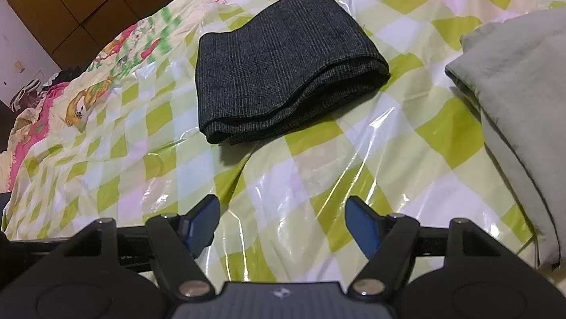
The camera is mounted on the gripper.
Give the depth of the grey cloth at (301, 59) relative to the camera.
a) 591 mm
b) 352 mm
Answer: b
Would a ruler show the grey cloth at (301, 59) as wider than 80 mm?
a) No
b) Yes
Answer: b
